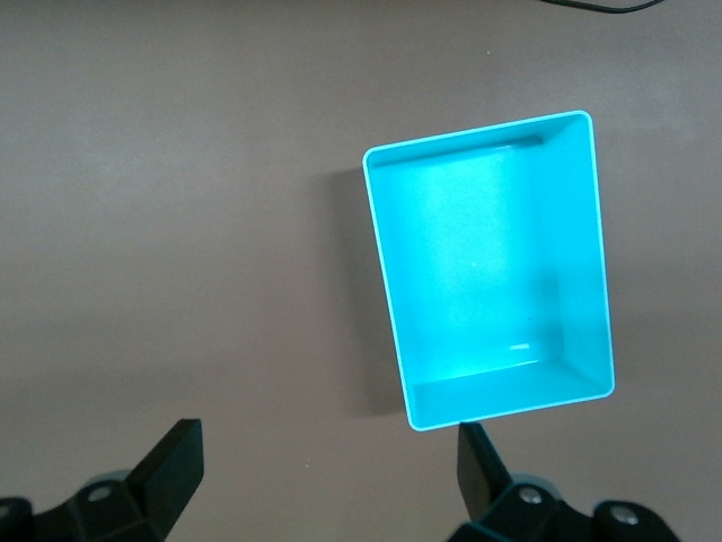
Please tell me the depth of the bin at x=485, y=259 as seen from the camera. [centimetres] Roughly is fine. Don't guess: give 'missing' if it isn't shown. about 57 cm
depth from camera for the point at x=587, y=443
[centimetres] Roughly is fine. about 62 cm
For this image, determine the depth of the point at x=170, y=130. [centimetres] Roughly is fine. about 54 cm
